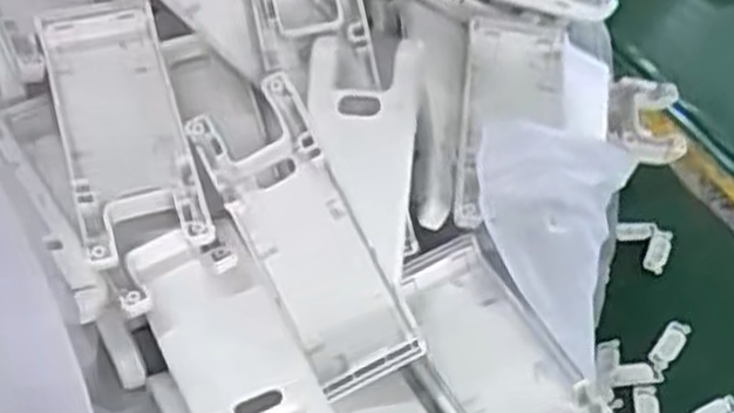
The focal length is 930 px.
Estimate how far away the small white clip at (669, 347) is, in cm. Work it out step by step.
Edges: (685, 323), (655, 372)
Real size: about 2.2 cm
Size in pixels = sqrt((685 - 655)^2 + (372 - 323)^2) = 57 px
Distance from the camera = focal length * real size / size in pixels = 930 * 2.2 / 57 = 35.9 cm
